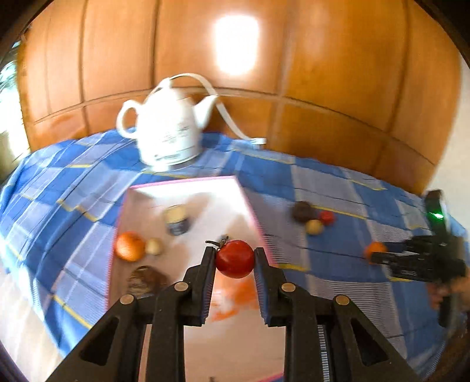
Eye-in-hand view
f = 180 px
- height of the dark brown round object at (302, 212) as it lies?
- 2.1 cm
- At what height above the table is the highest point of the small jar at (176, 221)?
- 3.2 cm
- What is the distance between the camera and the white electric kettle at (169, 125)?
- 31.8 cm
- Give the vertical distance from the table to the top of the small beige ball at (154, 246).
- 2.6 cm
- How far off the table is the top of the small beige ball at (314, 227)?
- 2.0 cm
